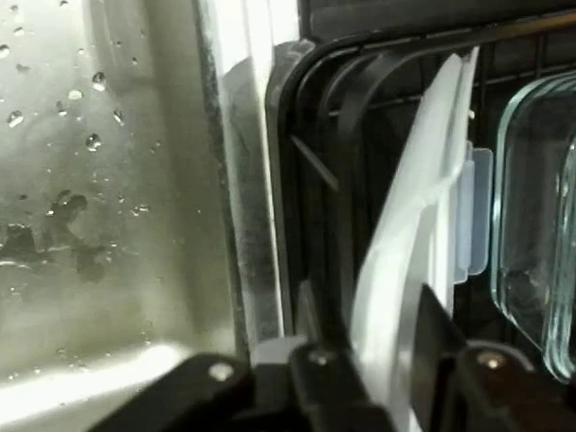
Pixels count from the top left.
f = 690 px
* **the sink at 152,156 → the dish rack at 294,203 length (cm):** 17.8
* **pixel 270,127 → pixel 190,329 length (cm):** 22.5
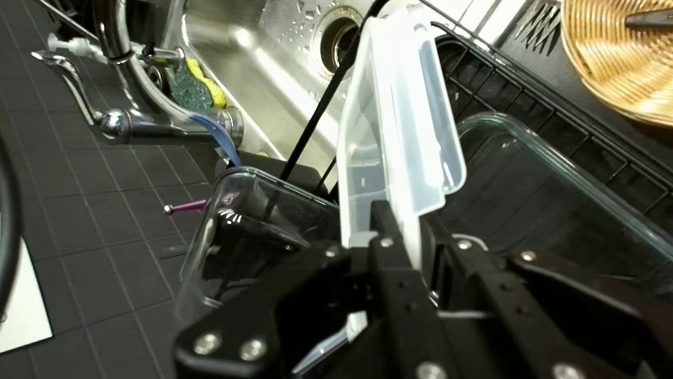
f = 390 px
* **the translucent white plastic lid at 399,121 → pixel 106,187 length (cm):** 54.2
* **the black dish rack at 530,97 → pixel 60,265 length (cm):** 51.4
